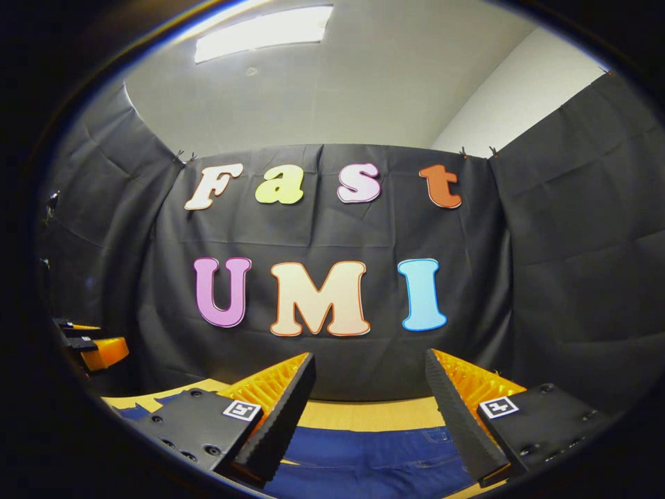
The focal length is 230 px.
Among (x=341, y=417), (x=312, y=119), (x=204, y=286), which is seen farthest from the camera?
(x=312, y=119)

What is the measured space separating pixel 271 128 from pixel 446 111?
57.72 inches

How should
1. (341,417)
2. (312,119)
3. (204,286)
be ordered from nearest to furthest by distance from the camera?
(341,417) → (204,286) → (312,119)

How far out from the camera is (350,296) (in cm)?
72.6

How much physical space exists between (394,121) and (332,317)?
68.21 inches

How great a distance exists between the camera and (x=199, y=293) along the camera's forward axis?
0.738 metres

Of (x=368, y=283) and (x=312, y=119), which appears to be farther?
(x=312, y=119)

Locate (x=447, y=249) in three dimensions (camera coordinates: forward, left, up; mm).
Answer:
(744, -424, 0)

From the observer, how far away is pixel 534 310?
0.580 meters

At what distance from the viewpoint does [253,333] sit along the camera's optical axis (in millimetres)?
742

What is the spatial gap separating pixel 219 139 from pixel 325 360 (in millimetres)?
2199

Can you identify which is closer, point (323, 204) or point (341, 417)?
point (341, 417)

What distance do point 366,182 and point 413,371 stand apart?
83.8 centimetres

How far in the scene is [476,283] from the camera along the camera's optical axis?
69.7 centimetres

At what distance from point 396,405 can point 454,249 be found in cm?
70.3

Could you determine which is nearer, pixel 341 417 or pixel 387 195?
pixel 341 417

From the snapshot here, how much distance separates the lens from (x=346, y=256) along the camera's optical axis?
76.3 centimetres

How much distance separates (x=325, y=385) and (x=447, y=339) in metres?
0.489

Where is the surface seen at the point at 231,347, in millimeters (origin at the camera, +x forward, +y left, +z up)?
(731, 418, -424)

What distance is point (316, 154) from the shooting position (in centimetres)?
89.0

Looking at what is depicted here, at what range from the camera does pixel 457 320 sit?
67.6cm

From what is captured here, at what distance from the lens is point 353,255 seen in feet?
2.502

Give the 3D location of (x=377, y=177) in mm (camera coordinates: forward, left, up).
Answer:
(848, -176, 338)
